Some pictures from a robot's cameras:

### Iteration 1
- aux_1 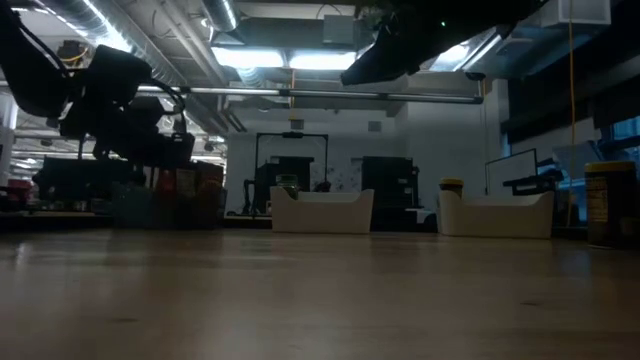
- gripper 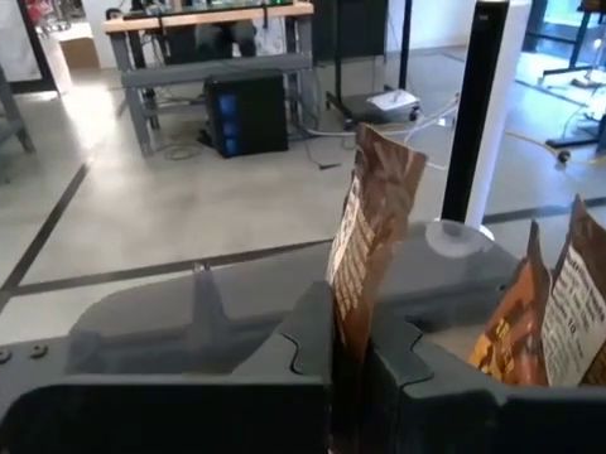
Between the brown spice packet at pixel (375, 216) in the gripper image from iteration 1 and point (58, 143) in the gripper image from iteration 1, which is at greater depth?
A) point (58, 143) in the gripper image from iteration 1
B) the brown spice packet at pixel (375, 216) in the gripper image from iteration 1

A


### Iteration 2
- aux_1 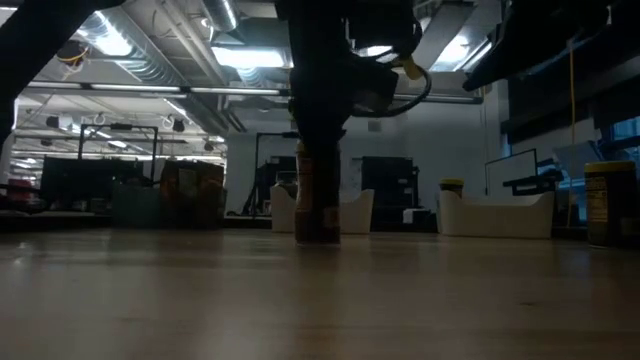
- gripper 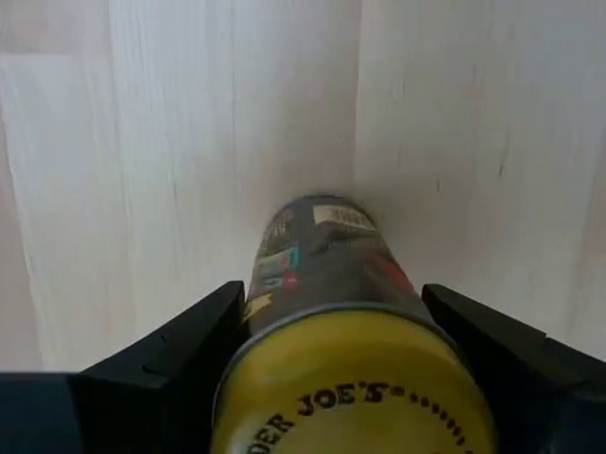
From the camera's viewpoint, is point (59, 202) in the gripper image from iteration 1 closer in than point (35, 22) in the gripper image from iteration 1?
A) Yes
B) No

A

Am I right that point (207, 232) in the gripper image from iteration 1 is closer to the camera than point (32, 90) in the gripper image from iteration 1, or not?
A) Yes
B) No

A

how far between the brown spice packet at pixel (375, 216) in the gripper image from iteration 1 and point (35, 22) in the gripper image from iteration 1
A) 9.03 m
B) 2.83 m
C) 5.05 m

C

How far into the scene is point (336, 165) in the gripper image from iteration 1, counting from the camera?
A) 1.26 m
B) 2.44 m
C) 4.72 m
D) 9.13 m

B

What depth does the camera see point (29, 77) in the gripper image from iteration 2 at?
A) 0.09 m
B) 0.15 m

B

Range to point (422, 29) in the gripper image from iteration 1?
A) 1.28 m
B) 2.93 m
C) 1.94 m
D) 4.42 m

D

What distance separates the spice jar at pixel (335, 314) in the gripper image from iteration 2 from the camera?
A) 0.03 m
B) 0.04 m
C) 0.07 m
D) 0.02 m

C

